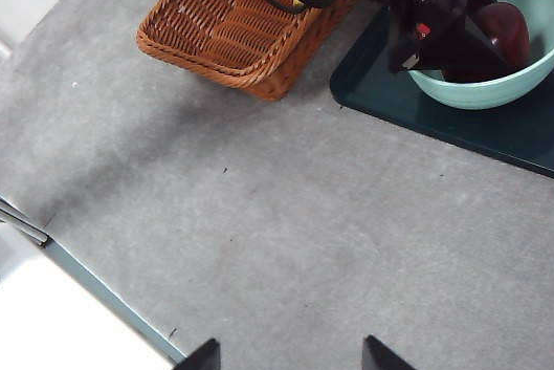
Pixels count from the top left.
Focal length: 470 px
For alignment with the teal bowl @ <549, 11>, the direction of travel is right.
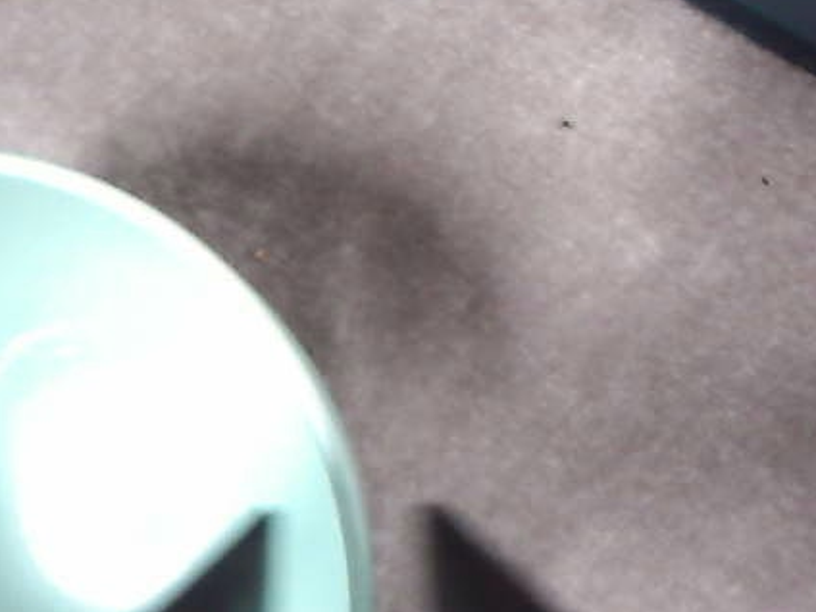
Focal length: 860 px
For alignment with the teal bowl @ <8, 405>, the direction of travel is left.
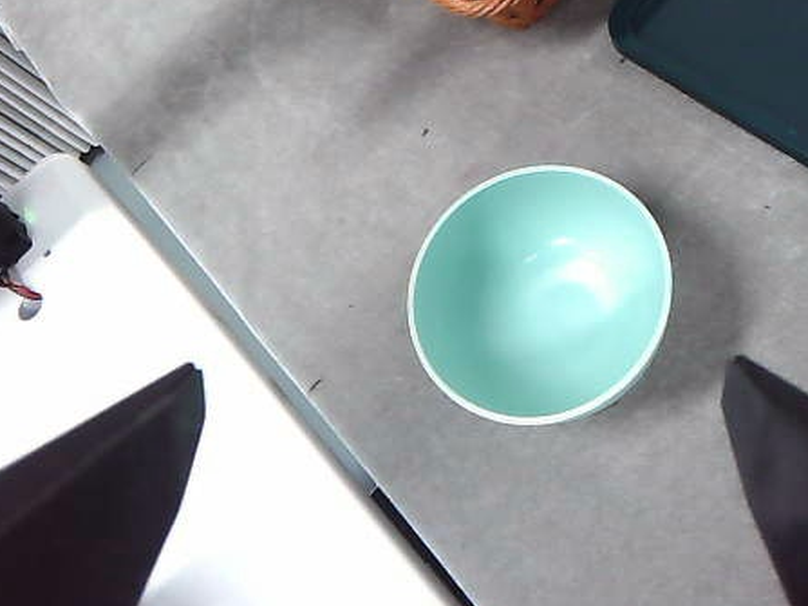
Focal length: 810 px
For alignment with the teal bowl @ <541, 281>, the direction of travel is right.
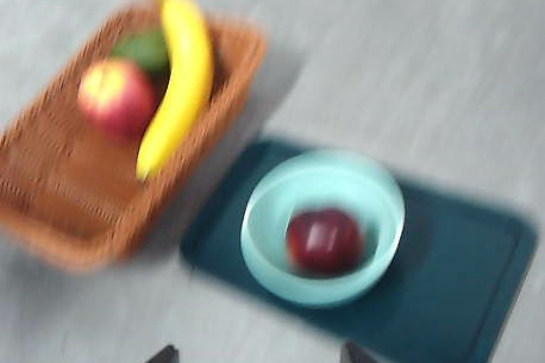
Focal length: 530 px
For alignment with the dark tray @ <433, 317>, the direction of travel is right.
